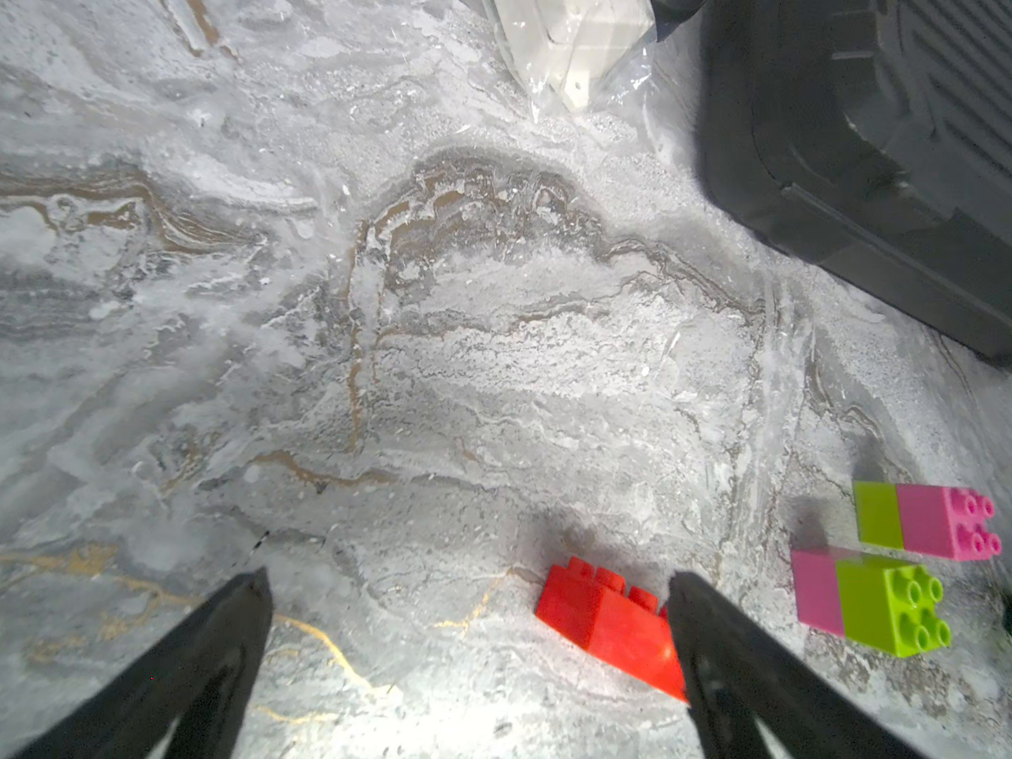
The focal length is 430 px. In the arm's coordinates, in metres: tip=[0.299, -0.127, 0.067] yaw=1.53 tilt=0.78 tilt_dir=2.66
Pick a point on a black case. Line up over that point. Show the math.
Black case: pixel (892, 154)
Going straight down, the gripper lands at: (405, 550)
Error right in the image ≈ 0.183 m
Error up in the image ≈ 0.143 m
Image right, in the arm's axes = (cos(yaw), sin(yaw)) = (cos(1.53), sin(1.53)) = (0.041, 0.999)
Image up, in the arm's axes = (-sin(yaw), cos(yaw)) = (-0.999, 0.041)
Move = error right * image right + error up * image up = 0.183 * (0.041, 0.999) + 0.143 * (-0.999, 0.041) = (-0.135, 0.189) m
Target = tip + move = (0.299, -0.127) + (-0.135, 0.189) = (0.164, 0.062) m
Length of the move = sqrt((-0.135)^2 + 0.189^2) = 0.232 m
Lined up to begin with (within 0.02 m)? 0.232 >= 0.02, so no
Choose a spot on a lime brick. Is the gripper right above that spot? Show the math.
Lime brick: pixel (888, 589)
Going straight down, the gripper lands at: (405, 550)
Error right in the image ≈ 0.198 m
Error up in the image ≈ -0.023 m
Image right, in the arm's axes = (cos(yaw), sin(yaw)) = (cos(1.53), sin(1.53)) = (0.041, 0.999)
Image up, in the arm's axes = (-sin(yaw), cos(yaw)) = (-0.999, 0.041)
Move = error right * image right + error up * image up = 0.198 * (0.041, 0.999) + (-0.023) * (-0.999, 0.041) = (0.031, 0.197) m
Target = tip + move = (0.299, -0.127) + (0.031, 0.197) = (0.330, 0.070) m
Length of the move = sqrt(0.031^2 + 0.197^2) = 0.199 m
Lined up (within 0.02 m)? 0.199 >= 0.02, so no
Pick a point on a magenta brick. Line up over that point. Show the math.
Magenta brick: pixel (943, 515)
Going straight down, the gripper lands at: (405, 550)
Error right in the image ≈ 0.253 m
Error up in the image ≈ 0.002 m
Image right, in the arm's axes = (cos(yaw), sin(yaw)) = (cos(1.53), sin(1.53)) = (0.041, 0.999)
Image up, in the arm's axes = (-sin(yaw), cos(yaw)) = (-0.999, 0.041)
Move = error right * image right + error up * image up = 0.253 * (0.041, 0.999) + 0.002 * (-0.999, 0.041) = (0.008, 0.253) m
Target = tip + move = (0.299, -0.127) + (0.008, 0.253) = (0.307, 0.126) m
Length of the move = sqrt(0.008^2 + 0.253^2) = 0.253 m
Lined up to begin with (within 0.02 m)? 0.253 >= 0.02, so no
